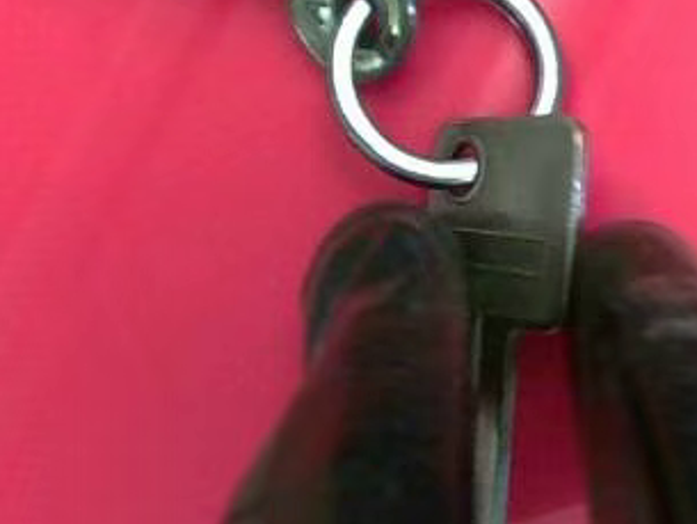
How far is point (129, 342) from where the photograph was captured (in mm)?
116

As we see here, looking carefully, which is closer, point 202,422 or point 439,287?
point 439,287

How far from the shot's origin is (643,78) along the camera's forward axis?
0.323ft

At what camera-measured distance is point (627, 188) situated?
0.098 meters

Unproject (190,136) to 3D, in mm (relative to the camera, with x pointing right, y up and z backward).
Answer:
(-19, 15, -115)

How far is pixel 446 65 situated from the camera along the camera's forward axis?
4.13 inches

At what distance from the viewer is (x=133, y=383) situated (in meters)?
0.116

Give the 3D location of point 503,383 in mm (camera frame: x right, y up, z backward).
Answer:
(15, -12, -90)

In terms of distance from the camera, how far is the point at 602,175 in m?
0.099

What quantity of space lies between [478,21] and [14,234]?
6.3 centimetres

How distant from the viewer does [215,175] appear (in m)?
0.114

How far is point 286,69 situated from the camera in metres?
0.111

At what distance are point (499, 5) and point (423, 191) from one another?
0.074 feet

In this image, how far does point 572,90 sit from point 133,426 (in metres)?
0.065

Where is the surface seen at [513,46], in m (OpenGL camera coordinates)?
(0.019, 0.025, -0.103)

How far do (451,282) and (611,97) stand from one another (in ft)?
0.110

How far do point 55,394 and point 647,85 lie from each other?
0.079 metres

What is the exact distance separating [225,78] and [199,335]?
0.031m

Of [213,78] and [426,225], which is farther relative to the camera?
[213,78]

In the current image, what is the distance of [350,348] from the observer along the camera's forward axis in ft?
0.234

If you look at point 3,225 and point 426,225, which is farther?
point 3,225
